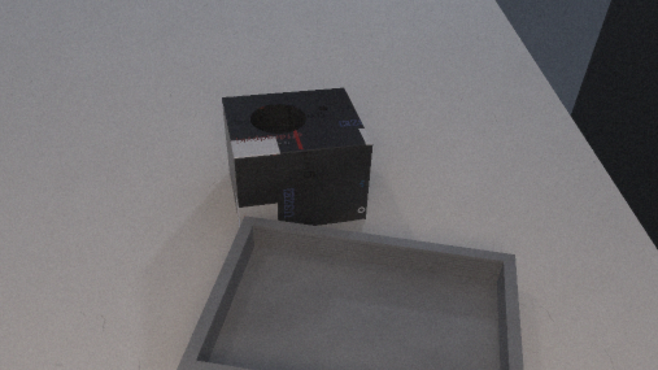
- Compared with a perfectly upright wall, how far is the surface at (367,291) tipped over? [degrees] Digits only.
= 90
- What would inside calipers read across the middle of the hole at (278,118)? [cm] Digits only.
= 3
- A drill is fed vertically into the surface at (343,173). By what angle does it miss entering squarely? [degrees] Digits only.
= 90
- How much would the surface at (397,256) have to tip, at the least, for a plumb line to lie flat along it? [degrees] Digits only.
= 0
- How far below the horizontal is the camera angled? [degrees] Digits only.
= 37
